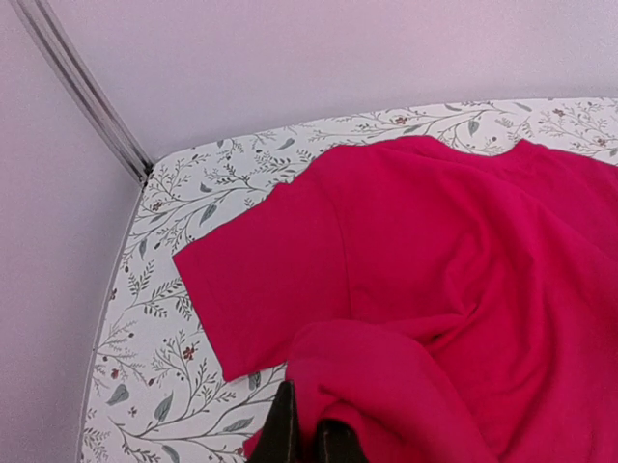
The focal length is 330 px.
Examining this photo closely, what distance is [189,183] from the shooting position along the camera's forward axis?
421 mm

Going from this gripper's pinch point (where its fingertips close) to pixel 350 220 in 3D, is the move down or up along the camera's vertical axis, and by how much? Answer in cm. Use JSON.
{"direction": "up", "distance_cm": 5.8}

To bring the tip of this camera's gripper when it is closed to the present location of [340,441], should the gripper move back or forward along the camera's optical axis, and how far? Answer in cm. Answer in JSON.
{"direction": "back", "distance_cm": 3.2}

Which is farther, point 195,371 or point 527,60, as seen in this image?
point 527,60

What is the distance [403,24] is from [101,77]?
40.9 cm

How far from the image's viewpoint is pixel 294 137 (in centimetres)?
42.3

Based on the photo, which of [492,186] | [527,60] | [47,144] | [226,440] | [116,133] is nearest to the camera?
[226,440]

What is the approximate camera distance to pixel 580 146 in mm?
308

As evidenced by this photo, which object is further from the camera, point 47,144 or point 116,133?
point 116,133

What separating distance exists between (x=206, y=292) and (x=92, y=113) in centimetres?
32.5

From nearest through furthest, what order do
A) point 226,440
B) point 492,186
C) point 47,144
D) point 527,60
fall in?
point 226,440, point 492,186, point 47,144, point 527,60

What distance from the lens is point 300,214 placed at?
0.334 metres

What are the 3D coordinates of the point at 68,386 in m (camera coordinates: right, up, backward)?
(-0.276, -0.184, -0.281)

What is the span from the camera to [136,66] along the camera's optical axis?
36.7 cm

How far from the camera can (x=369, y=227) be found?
303 millimetres

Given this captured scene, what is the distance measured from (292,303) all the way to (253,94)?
0.940ft

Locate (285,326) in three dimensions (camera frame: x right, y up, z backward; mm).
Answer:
(-18, -84, -270)

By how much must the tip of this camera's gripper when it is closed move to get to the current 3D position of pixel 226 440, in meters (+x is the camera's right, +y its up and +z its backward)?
(-0.066, -0.124, -0.133)

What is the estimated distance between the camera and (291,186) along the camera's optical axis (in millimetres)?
363

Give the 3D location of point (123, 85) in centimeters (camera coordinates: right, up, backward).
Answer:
(-25.9, 20.1, -38.8)

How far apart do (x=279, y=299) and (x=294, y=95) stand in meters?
0.276

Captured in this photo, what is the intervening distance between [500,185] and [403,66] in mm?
213

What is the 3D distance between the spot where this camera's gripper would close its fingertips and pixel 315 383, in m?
0.008

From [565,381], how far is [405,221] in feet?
0.661

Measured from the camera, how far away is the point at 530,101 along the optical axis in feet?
1.214

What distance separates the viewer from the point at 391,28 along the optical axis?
0.336 m

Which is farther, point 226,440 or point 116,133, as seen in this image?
point 116,133
